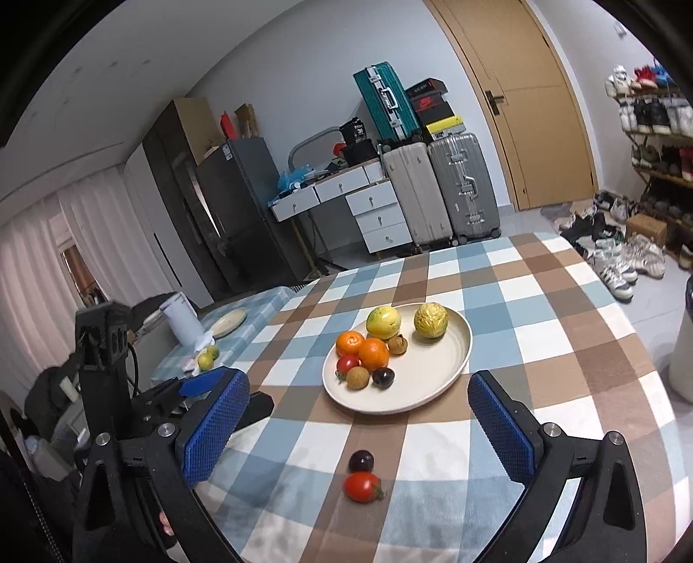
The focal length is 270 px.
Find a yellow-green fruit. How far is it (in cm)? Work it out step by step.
Pixel: (383, 321)
Endpoints: (366, 323), (400, 323)
Apparent span = 400 - 366 = 34 px
Actual span: about 5.2 cm
Distance = focal length * actual span / apparent span = 270 * 5.2 / 34 = 41.3 cm
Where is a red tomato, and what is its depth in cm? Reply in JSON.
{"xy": [362, 485], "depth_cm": 19.7}
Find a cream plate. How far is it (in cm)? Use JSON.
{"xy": [429, 366], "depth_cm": 32.9}
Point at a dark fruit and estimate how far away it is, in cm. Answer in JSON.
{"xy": [362, 460], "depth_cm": 22.7}
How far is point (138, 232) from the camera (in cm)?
282.9
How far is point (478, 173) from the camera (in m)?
1.63
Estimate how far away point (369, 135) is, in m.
1.89
